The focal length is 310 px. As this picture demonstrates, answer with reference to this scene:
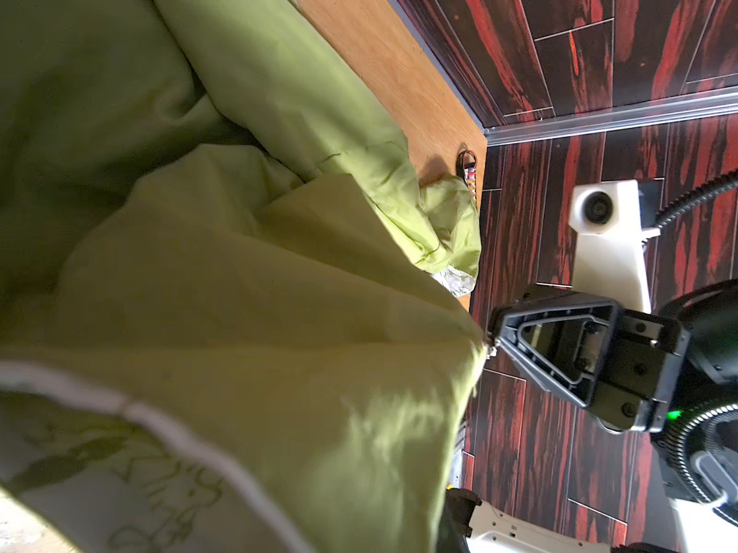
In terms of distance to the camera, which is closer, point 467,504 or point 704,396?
point 704,396

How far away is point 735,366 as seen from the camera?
0.562ft

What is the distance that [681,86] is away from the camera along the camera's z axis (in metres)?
0.535

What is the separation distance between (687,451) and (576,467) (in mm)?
589

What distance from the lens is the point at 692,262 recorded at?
0.552 metres

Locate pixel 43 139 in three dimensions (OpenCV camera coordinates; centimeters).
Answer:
(-18.2, -7.2, 19.6)

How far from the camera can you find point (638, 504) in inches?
22.83

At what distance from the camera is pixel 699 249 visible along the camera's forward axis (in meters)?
0.547

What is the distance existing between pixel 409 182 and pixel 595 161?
584mm

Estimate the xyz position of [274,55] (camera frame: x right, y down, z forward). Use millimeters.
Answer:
(-73, -162, 256)

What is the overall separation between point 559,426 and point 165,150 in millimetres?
842

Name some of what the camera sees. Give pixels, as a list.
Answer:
- jacket (228, 287)

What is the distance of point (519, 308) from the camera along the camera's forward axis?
0.593 ft

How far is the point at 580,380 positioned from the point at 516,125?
2.479 feet

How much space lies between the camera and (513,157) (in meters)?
0.786

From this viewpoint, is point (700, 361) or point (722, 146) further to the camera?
point (722, 146)

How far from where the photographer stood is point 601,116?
65.0 cm
